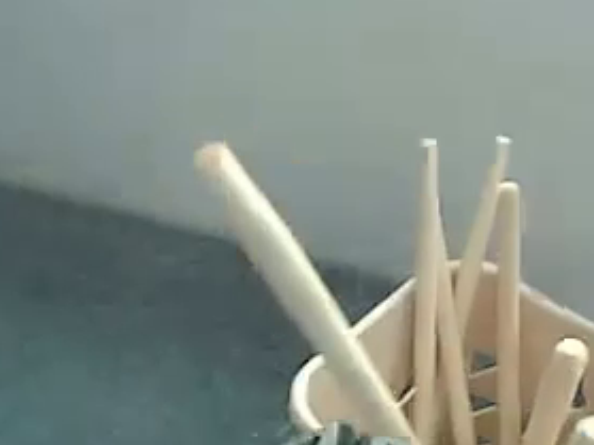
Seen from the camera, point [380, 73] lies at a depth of 44.6 centimetres.
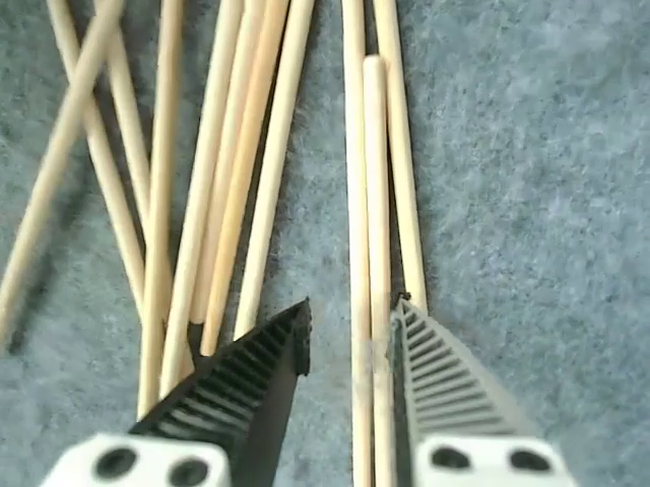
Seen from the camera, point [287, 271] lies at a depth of 14.0 centimetres.
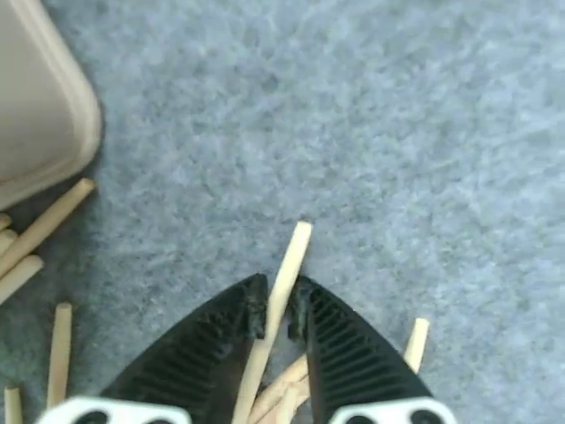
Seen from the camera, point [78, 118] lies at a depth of 10.4 centimetres.
